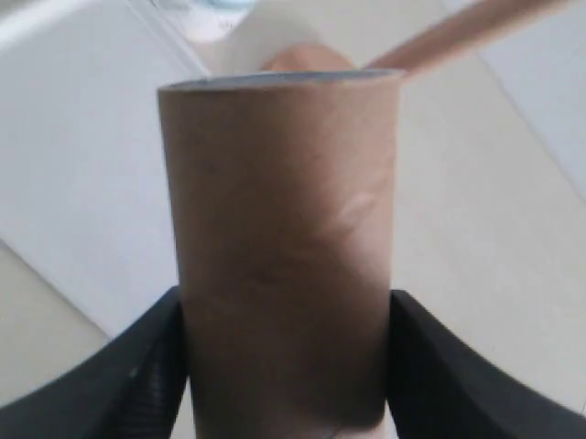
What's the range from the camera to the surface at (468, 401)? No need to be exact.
69 millimetres.
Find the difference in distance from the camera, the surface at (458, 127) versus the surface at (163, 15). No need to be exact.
by 183 millimetres
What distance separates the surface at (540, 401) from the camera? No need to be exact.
Somewhere near 70 millimetres.
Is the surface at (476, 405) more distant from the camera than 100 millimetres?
No
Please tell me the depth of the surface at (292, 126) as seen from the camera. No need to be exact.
Its depth is about 76 millimetres.
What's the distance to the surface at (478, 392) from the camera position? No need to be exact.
About 72 millimetres.
